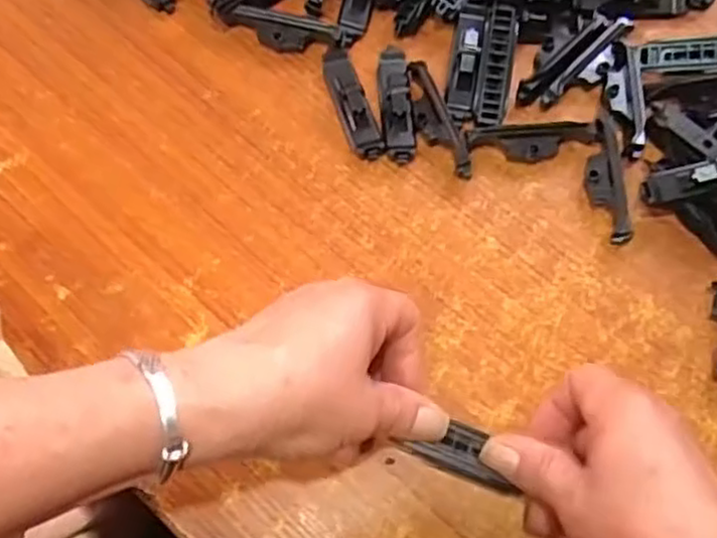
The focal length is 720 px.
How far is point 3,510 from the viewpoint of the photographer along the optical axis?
0.742 feet

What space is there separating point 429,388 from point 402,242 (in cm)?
8.4

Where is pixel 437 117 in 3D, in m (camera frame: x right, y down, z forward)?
(0.046, -0.088, 0.419)

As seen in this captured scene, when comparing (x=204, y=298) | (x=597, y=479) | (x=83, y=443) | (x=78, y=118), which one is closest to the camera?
(x=83, y=443)

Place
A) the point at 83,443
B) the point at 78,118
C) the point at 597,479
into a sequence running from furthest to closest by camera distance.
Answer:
1. the point at 78,118
2. the point at 597,479
3. the point at 83,443

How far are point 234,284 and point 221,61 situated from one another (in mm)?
149

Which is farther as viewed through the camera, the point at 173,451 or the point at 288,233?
the point at 288,233

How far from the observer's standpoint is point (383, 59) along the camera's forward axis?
17.59 inches

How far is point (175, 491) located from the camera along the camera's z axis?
352 millimetres

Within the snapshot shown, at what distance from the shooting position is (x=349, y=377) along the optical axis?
29.1 centimetres

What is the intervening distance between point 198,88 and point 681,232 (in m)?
0.30

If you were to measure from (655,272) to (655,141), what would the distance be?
80mm

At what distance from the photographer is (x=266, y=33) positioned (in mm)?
447

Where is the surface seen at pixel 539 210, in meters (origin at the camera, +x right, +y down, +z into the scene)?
(0.104, -0.034, 0.413)

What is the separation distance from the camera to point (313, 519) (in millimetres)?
348

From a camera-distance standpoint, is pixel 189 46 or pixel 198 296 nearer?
pixel 198 296

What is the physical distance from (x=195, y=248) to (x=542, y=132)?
0.21 meters

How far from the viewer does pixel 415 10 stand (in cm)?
44.8

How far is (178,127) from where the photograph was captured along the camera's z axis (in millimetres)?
433

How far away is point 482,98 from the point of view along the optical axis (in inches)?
16.78

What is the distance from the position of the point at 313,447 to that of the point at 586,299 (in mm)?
186

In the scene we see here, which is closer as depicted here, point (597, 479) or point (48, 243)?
point (597, 479)

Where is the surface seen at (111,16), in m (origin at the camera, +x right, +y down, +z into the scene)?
(-0.158, -0.161, 0.460)
